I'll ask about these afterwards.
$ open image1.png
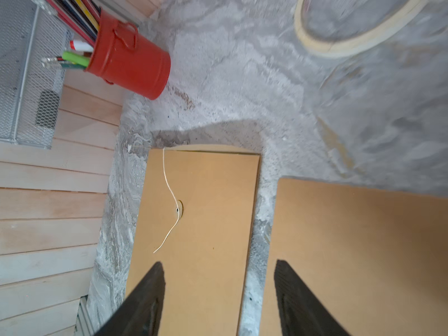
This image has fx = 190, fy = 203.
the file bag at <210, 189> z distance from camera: 23.0 cm.
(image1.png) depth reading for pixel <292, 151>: 16.7 cm.
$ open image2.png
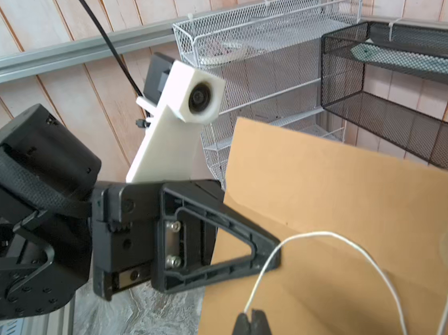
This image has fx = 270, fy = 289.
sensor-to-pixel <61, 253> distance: 22.3 cm.
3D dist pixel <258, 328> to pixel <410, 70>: 39.9 cm.
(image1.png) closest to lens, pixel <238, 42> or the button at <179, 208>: Pixel <238, 42>.
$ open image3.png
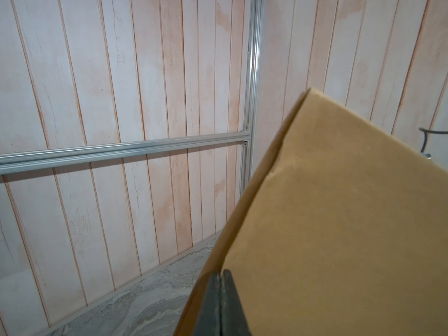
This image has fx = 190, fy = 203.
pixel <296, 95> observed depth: 64.8 cm.
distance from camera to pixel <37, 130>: 37.4 cm.
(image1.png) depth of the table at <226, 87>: 23.5 cm.
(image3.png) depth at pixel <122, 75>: 46.5 cm.
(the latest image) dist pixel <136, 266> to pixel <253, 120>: 63.5 cm.
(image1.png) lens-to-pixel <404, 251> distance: 11.2 cm.
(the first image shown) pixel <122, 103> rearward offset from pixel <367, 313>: 37.5 cm.
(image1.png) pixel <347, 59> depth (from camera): 14.6 cm.
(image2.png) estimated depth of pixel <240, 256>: 15.2 cm.
